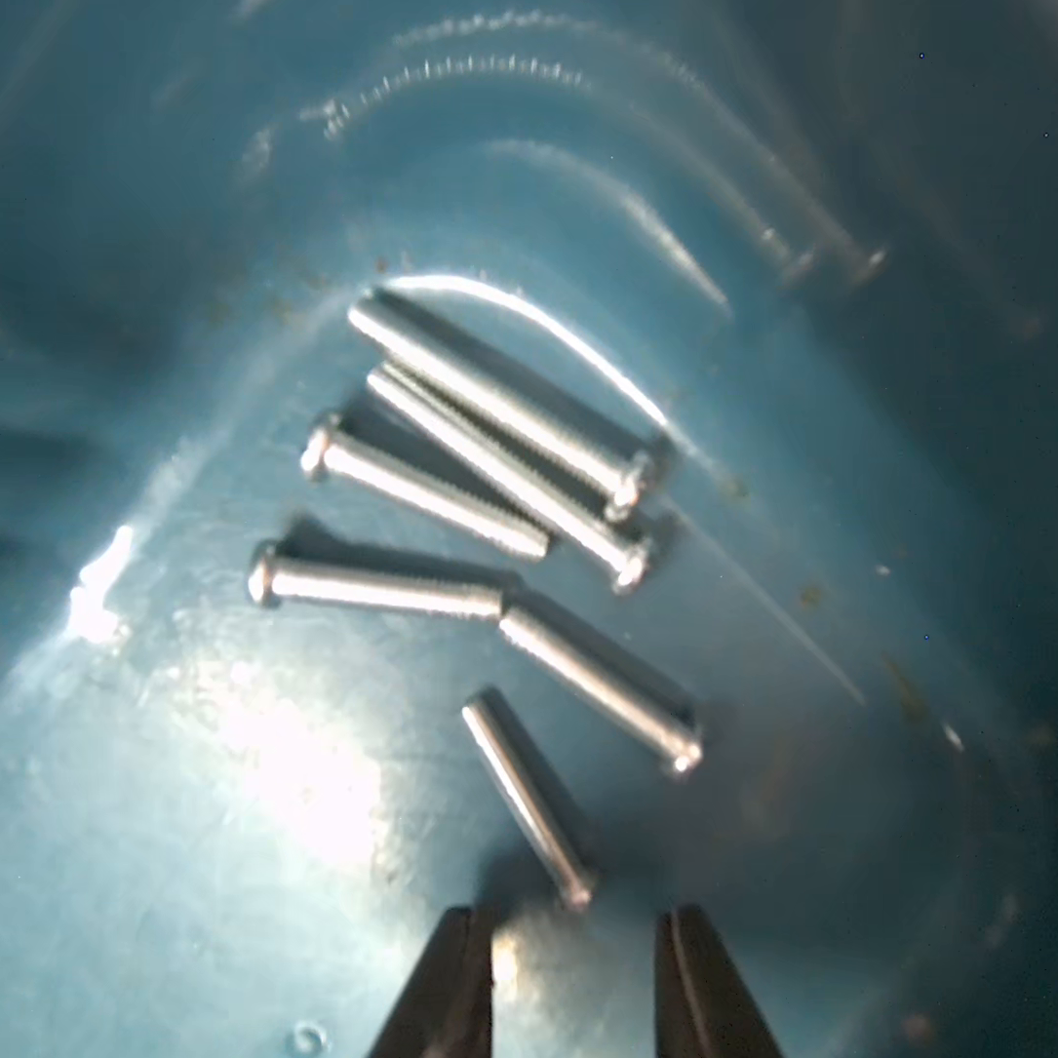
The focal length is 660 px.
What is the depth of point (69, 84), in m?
0.061
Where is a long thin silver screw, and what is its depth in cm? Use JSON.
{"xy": [621, 479], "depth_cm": 8.9}
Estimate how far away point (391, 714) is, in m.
0.095
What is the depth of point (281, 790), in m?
0.097
